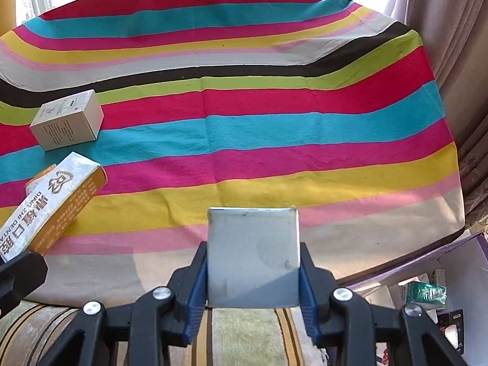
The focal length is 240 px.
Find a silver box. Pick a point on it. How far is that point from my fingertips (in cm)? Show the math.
Where the fingertips would meet: at (255, 251), depth ≈ 12.9 cm
Silver box: at (253, 257), depth ≈ 9.6 cm
Forward = object depth − fingertip depth = 9.6 − 12.9 = -3.3 cm
Right of the fingertips ≈ -0.1 cm
Down from the fingertips ≈ -0.7 cm
Total distance = √(forward² + right² + down²) = √((-3.3)² + (-0.1)² + (-0.7)²) = 3.4 cm
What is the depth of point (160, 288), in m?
0.08
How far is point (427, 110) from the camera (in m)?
0.31
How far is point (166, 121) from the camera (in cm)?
30.0
